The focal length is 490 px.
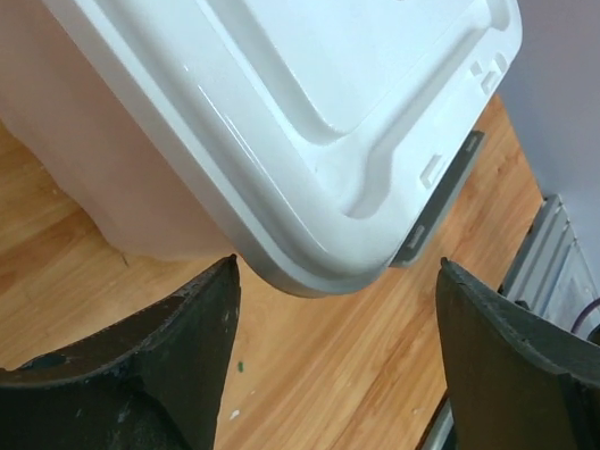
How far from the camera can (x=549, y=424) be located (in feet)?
0.218

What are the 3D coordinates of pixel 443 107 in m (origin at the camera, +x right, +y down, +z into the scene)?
(0.053, -0.043, 0.176)

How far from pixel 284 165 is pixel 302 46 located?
0.117 ft

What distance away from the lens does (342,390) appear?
33.0 cm

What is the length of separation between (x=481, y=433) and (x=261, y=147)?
78mm

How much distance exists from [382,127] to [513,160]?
48.0cm

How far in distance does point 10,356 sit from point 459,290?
0.189m

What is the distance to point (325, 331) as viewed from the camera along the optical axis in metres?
0.329

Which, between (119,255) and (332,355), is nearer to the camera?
(119,255)

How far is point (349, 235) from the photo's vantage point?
0.132 metres

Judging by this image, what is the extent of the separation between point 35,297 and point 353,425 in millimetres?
213

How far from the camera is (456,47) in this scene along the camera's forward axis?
19.0cm

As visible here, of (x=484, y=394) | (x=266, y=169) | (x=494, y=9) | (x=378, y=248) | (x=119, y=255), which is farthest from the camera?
(x=119, y=255)

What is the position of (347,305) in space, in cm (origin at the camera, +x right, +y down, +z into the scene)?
(3.4, 5.6, 34.6)

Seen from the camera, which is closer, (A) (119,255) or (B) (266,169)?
(B) (266,169)

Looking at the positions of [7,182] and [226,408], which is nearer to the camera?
[7,182]

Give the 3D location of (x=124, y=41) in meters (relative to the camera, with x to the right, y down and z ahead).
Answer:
(-0.037, -0.039, 0.105)

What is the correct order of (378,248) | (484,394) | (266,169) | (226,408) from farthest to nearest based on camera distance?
(226,408) → (378,248) → (266,169) → (484,394)

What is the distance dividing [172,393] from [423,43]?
143mm

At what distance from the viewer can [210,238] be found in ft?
0.610

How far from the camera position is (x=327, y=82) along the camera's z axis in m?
0.135

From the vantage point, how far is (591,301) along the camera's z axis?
2.148ft

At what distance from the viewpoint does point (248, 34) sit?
0.118 metres
